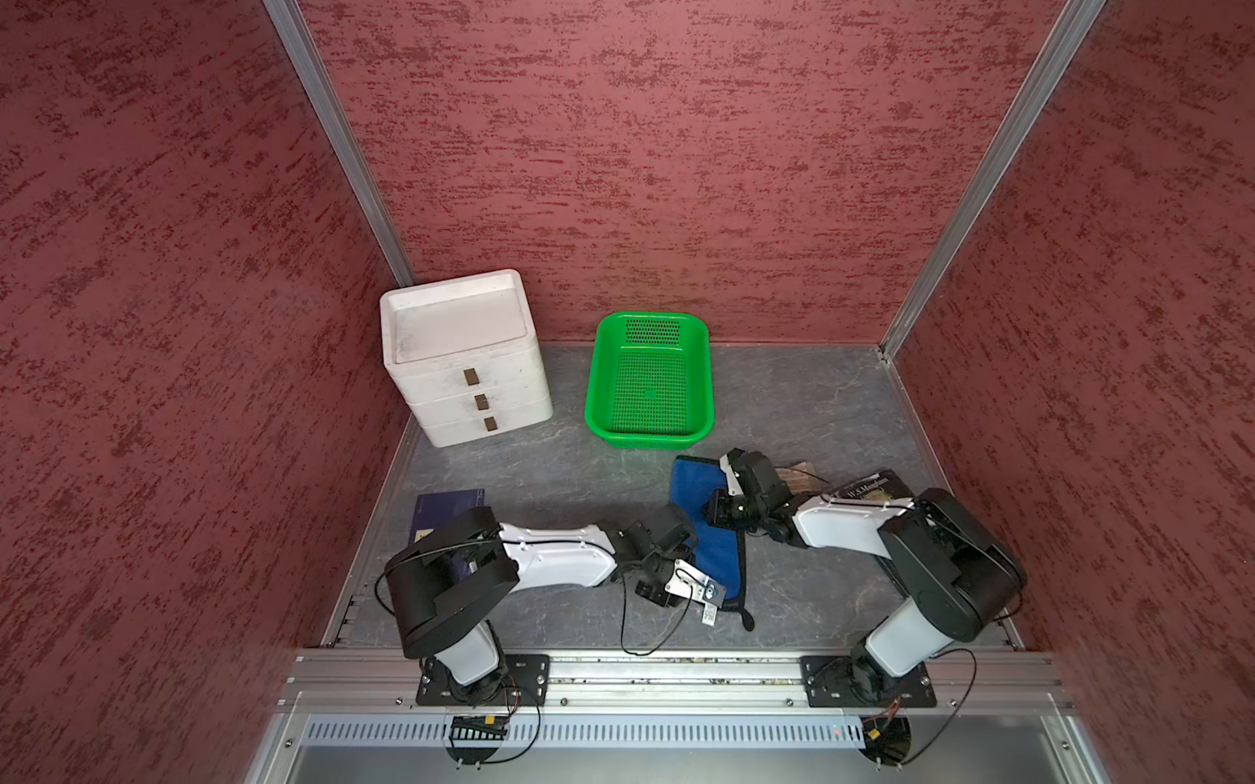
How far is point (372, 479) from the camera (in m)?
0.99
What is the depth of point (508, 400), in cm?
97.6
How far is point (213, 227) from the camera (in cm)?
61.6
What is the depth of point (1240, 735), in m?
0.54
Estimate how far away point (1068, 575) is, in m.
0.75
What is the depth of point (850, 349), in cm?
123.5
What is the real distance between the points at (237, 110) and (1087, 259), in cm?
125.1
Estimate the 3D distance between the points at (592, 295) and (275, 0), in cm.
70.7
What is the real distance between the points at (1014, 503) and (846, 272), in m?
0.57
